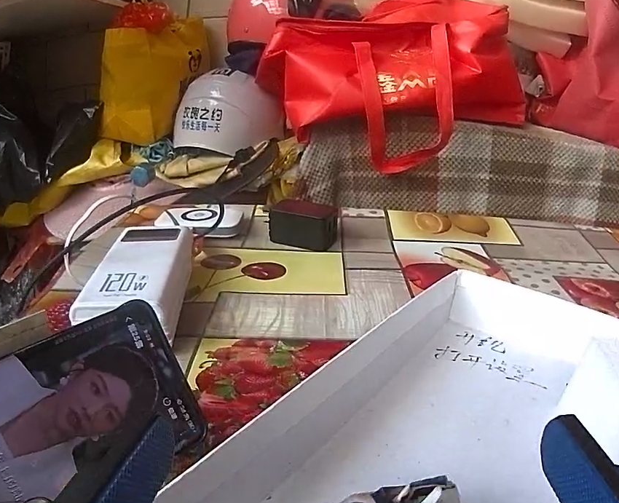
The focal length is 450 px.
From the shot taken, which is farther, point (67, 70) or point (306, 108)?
point (67, 70)

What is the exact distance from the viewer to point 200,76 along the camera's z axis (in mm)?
783

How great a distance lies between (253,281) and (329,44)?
431 millimetres

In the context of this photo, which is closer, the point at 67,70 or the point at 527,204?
the point at 527,204

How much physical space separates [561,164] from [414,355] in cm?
52.9

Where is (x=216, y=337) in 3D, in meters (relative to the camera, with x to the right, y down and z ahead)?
(-0.065, 0.058, 0.302)

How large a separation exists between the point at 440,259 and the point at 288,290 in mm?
170

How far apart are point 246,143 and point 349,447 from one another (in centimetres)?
64.7

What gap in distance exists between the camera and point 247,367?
270mm

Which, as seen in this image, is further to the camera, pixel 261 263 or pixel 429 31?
pixel 429 31

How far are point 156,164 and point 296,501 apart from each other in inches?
27.68

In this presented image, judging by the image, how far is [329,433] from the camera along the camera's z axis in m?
0.208

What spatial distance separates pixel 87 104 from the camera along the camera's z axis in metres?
0.753

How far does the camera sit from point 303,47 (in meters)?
0.636

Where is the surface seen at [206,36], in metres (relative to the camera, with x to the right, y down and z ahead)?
(-0.236, -0.478, 0.900)

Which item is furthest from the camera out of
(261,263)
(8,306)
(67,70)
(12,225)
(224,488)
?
(67,70)

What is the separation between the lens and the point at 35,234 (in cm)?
77.9

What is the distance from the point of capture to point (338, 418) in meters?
0.214

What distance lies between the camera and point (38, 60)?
0.863 meters

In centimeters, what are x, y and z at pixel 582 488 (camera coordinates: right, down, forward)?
(5.9, 5.1, 7.4)

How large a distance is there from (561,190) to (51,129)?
0.960m

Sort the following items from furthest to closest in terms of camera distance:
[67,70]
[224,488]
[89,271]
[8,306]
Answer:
[67,70], [8,306], [89,271], [224,488]

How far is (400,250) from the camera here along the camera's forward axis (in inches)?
18.47
